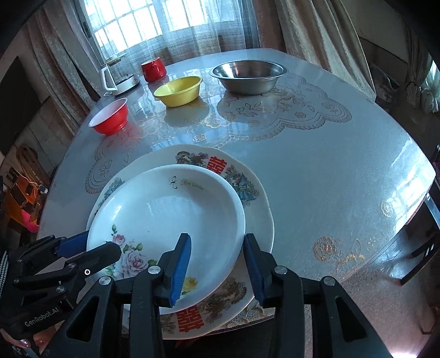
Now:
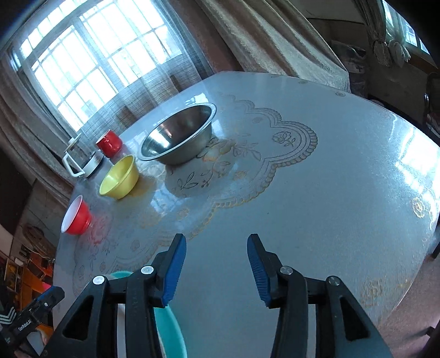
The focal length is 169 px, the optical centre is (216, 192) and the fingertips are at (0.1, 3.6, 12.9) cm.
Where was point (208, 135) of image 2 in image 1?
[273, 84]
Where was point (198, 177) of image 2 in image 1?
[265, 106]
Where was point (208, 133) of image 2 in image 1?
[274, 83]
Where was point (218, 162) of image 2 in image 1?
[281, 103]
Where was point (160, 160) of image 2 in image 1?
[230, 85]
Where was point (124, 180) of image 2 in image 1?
[187, 91]
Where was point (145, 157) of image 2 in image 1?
[218, 76]
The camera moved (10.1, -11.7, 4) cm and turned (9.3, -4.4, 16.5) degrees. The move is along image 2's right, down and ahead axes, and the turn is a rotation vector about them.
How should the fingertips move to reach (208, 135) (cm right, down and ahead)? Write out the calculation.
In image 1: (273, 84)
Lens distortion: too large to triangulate
Depth by eye ≈ 28.7 cm
Right of the camera ≈ -1.4 cm
Down from the camera ≈ -10.0 cm
From the fingertips = (right, down, depth) - fingertips = (-1.4, -10.0, 28.7) - (0.1, 3.6, 12.9) = (-1.5, -13.6, 15.8) cm
Between the fingers? no
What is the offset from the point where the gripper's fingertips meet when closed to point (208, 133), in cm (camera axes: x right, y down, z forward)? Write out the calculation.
In image 1: (274, 83)
Lens distortion: too large to triangulate
Depth by eye ≈ 28.8 cm
Right of the camera ≈ -1.3 cm
Down from the camera ≈ -10.3 cm
From the fingertips = (right, down, depth) - fingertips = (-1.3, -10.3, 28.8) - (0.1, 3.6, 12.9) = (-1.4, -13.9, 15.9) cm
Between the fingers? no
